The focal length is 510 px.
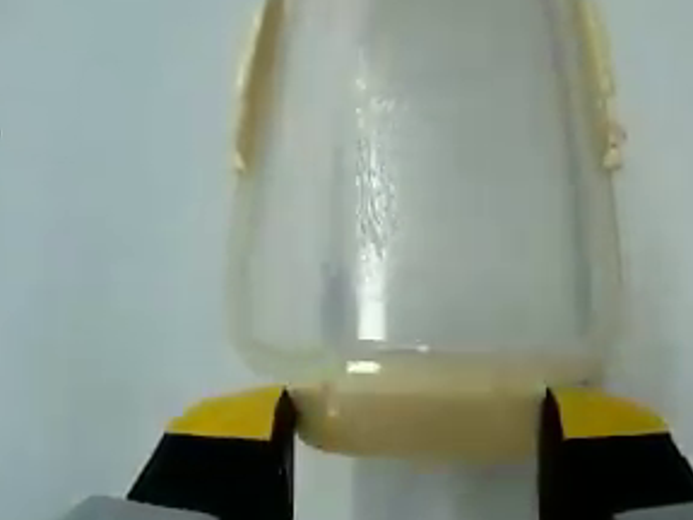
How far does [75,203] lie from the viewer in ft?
0.986

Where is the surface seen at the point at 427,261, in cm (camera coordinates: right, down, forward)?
(2.2, 0.0, 14.0)

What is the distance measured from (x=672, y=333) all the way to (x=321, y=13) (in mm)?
178

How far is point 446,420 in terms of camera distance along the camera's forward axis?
124mm

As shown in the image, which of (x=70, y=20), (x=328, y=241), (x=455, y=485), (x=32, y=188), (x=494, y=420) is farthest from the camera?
(x=70, y=20)

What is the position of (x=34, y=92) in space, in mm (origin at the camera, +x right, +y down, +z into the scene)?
(-276, -123, 363)

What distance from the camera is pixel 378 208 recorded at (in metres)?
0.146

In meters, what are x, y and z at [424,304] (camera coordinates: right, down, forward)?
(0.021, 0.012, 0.138)

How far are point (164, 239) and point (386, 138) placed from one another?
16.0 centimetres

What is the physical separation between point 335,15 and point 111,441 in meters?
0.243

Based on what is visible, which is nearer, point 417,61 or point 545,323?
point 545,323

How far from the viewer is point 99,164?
0.300 m

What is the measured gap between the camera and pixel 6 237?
32.9 centimetres

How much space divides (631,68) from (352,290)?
0.162 metres

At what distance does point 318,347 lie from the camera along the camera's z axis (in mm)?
144

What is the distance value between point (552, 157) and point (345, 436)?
9.8cm

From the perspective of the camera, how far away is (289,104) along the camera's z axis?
16.1 centimetres

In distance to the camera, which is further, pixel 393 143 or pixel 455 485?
pixel 455 485

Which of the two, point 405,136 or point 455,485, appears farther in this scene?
point 455,485

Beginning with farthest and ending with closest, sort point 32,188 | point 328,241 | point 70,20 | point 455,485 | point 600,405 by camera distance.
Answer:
point 70,20 → point 32,188 → point 455,485 → point 328,241 → point 600,405

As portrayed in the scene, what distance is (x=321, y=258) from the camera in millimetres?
148

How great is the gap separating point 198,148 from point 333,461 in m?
0.174

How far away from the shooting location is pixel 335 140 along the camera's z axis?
154 millimetres
